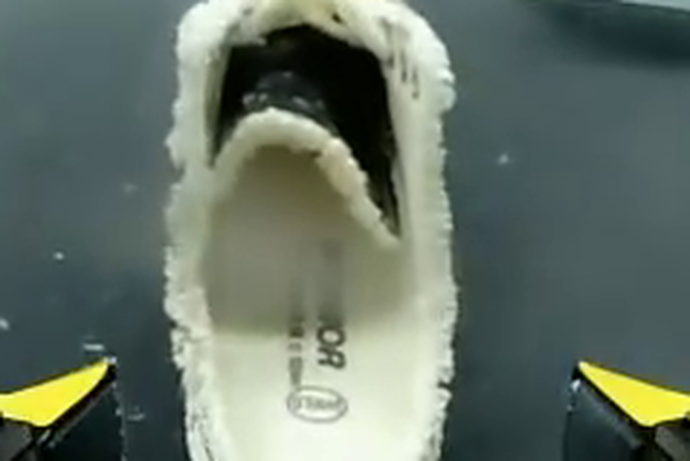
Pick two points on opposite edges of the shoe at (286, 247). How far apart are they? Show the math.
Physical size: about 7.7 cm
Edges: (166, 247), (450, 247)
Apparent size = 450 - 166 = 284 px
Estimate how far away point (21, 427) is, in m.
0.072
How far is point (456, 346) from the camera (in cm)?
21.6
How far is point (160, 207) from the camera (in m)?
0.245
